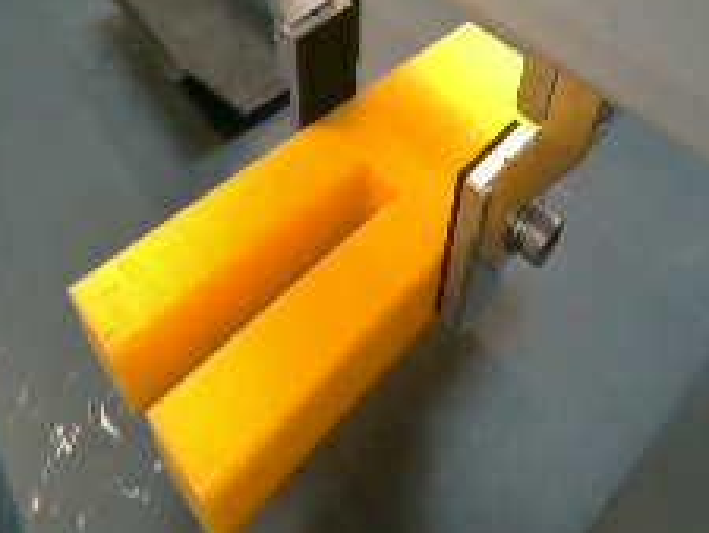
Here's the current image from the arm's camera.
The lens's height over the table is 164 millimeters.
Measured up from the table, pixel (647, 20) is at 137 millimeters.
